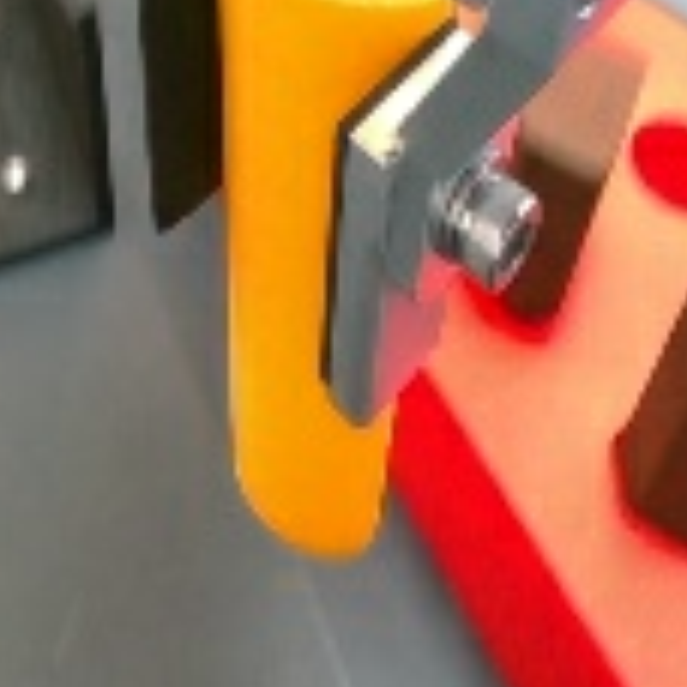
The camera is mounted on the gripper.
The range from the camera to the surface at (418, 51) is 0.124m.
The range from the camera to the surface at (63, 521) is 0.286m.
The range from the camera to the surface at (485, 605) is 0.276m.
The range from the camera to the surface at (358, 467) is 0.178m.
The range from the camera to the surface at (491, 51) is 0.108m.
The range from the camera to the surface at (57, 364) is 0.315m.
